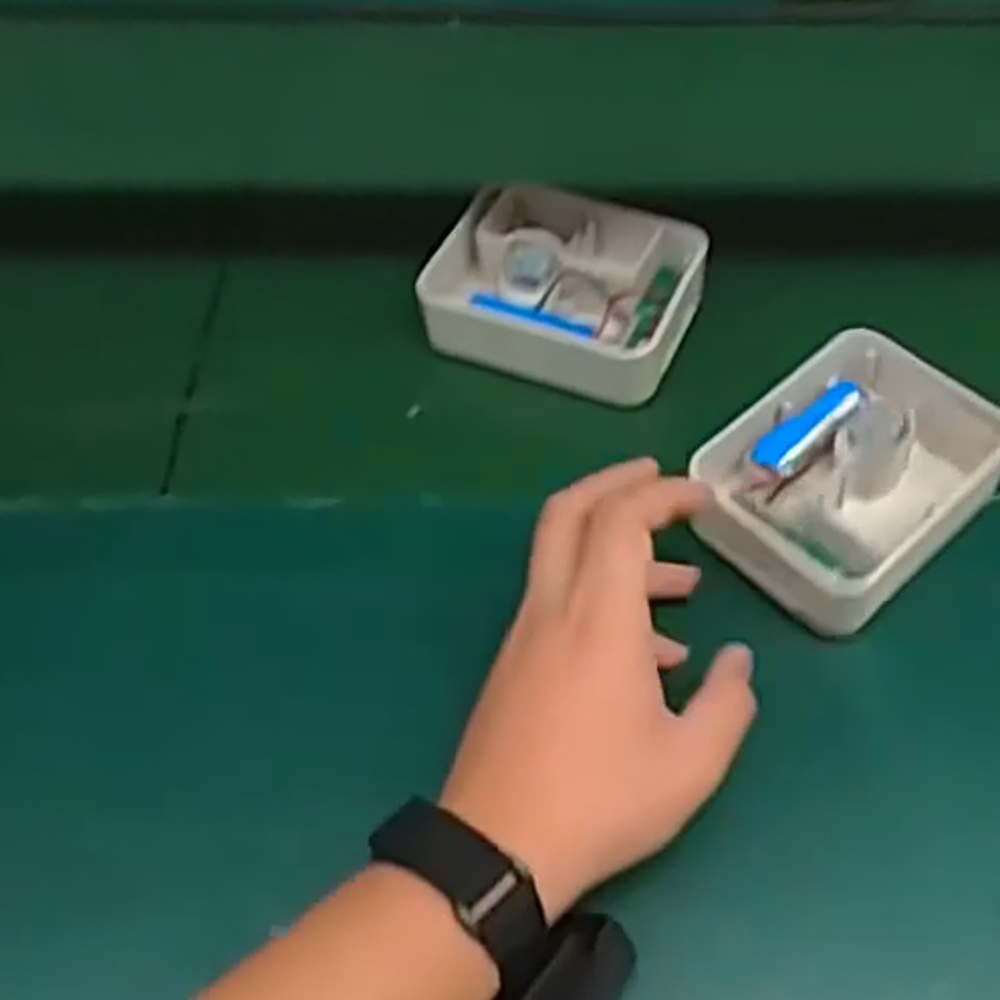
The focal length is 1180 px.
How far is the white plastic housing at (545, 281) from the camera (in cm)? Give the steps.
Opposite edges: (435, 250), (690, 326)
Actual size ≈ 13.9 cm
Size in pixels = √((690 - 435)² + (326 - 250)²) = 266 px
Distance from the camera = focal length × actual size / size in pixels = 1180 × 13.9 / 266 = 61.7 cm
